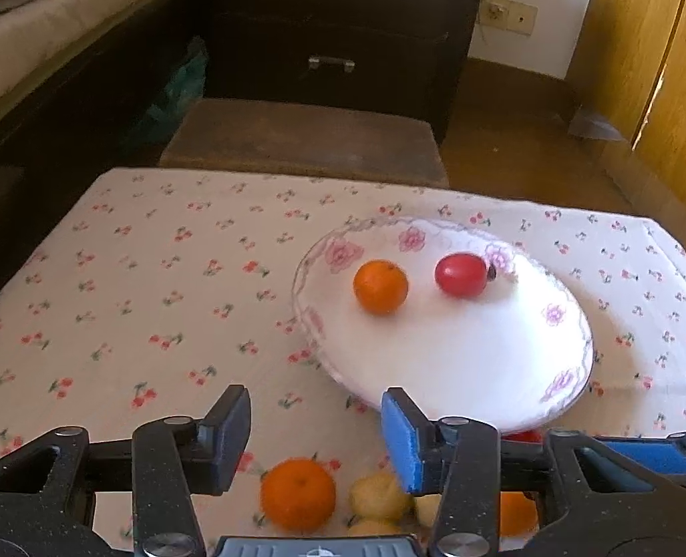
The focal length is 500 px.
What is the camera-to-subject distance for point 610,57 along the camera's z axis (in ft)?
3.586

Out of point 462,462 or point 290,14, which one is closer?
point 462,462

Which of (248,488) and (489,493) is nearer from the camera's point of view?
(489,493)

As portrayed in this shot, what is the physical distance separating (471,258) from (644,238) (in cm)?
25.8

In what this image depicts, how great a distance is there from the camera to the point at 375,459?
23.9cm

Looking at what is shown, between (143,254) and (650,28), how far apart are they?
3.913ft

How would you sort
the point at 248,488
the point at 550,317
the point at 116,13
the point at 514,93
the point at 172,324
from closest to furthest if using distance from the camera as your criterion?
the point at 248,488, the point at 172,324, the point at 550,317, the point at 116,13, the point at 514,93

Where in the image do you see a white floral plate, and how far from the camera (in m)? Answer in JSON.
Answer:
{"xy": [461, 358], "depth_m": 0.295}

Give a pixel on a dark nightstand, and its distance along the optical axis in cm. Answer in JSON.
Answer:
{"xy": [347, 11], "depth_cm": 88.0}

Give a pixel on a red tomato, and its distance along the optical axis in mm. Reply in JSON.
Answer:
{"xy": [461, 274], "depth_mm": 324}

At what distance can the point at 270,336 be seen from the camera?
11.59 inches

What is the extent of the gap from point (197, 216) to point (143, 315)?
12.0 centimetres

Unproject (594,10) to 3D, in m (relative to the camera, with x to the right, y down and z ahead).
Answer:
(0.725, -0.763, 1.145)

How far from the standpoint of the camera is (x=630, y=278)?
39.3 cm

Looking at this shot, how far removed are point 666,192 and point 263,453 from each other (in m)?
1.054

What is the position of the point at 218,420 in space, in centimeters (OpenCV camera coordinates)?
(-2.9, 3.3, 11.1)

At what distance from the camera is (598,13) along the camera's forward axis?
112.5 cm

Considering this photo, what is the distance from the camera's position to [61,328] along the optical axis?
266 mm

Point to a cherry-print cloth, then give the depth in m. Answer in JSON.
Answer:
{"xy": [134, 299], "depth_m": 0.297}

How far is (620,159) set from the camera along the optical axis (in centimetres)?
109.8

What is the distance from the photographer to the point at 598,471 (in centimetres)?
8.2
